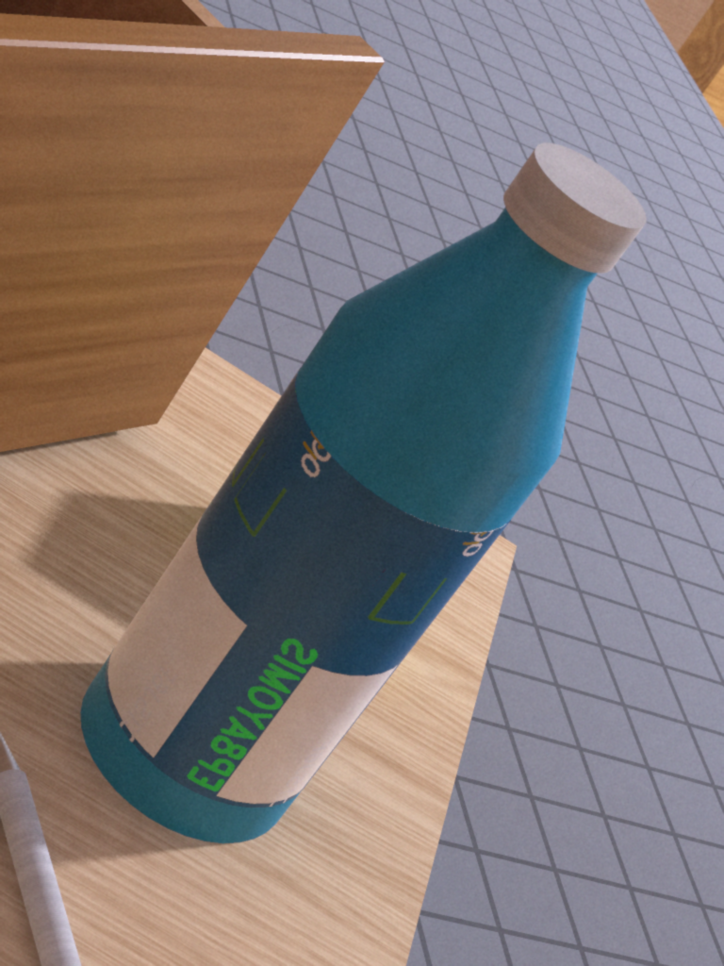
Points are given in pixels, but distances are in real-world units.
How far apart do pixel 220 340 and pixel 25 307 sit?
186mm

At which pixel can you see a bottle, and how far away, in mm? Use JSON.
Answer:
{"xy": [356, 511], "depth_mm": 468}

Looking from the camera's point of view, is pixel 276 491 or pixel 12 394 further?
pixel 12 394

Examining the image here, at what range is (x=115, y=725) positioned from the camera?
20.50 inches

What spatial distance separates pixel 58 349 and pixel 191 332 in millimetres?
58

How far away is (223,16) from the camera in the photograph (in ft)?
3.14

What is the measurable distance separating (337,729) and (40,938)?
9.4 centimetres

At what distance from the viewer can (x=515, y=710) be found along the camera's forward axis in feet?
2.13

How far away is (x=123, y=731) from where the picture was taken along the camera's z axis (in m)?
0.52

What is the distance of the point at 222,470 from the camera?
26.11 inches

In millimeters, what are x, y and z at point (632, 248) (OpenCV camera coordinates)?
(136, -118, 1015)

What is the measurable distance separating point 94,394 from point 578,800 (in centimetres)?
19.5

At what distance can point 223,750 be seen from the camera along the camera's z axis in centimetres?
50.7

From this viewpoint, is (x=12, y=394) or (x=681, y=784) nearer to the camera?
(x=12, y=394)

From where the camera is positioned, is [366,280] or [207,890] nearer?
[207,890]

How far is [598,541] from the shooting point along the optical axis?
2.510ft

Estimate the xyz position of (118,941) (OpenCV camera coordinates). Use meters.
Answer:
(-0.058, 0.110, 0.485)

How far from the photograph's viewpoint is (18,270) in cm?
53.0
